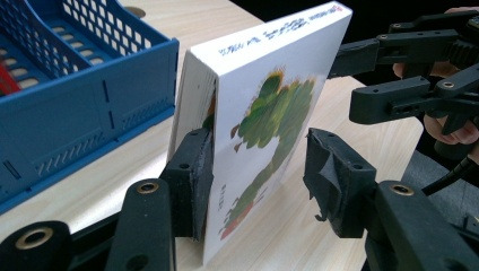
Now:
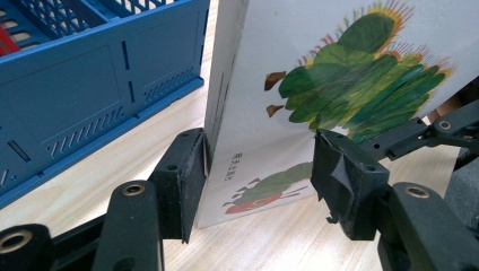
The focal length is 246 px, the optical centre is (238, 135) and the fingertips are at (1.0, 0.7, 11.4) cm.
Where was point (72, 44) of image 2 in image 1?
[61, 84]
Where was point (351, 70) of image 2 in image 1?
[269, 105]
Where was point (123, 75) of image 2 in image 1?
[104, 106]
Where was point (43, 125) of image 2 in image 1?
[33, 148]
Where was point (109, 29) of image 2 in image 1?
[92, 72]
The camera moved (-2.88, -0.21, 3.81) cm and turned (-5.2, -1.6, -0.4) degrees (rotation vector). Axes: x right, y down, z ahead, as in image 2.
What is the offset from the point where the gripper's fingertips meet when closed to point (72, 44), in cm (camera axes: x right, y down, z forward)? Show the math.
Match in image 1: (61, 84)
Lens distortion: small
Without the rotation = (61, 84) rotated by (5.2, 1.6, 0.4) degrees = (68, 60)
Shift in y = 60 - 44 = 16 px
Pixels from centre = 60 - 135 = -75 px
Depth = (focal length × move down - pixels from centre × move ahead) / shift = (246 × (-0.21) - (-75) × 3.81) / 16 = (-51.66 - (-285.75)) / 16 = 234.09 / 16 = 14.6 cm
Right of the camera ≈ -10.0 cm
Down from the camera ≈ -5.5 cm
From the fingertips = (right, down, depth) - fingertips = (-10.0, -5.5, 14.6) - (1.0, 0.7, 11.4) = (-11.0, -6.2, 3.2) cm
If I closed now, would that point be between the fingertips? no
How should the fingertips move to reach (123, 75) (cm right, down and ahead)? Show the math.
Match in image 1: (104, 106)
Lens distortion: small
Without the rotation = (104, 106) rotated by (5.2, 1.6, 0.4) degrees = (111, 83)
Shift in x = 111 - 123 = -12 px
Pixels from centre = 111 - 238 = -127 px
Depth = (focal length × move right - pixels from centre × move ahead) / shift = (246 × (-2.88) - (-127) × 3.81) / (-12) = (-708.48 - (-483.87)) / (-12) = -224.61 / (-12) = 18.7 cm
Right of the camera = (x - centre x) × depth / focal length = (123 - 238) × 18.7 / 246 = -8.7 cm
Down from the camera = (y - centre y) × depth / focal length = (75 - 135) × 18.7 / 246 = -4.6 cm
From the fingertips = (right, down, depth) - fingertips = (-8.7, -4.6, 18.7) - (1.0, 0.7, 11.4) = (-9.7, -5.3, 7.3) cm
If I closed now, would that point be between the fingertips? no
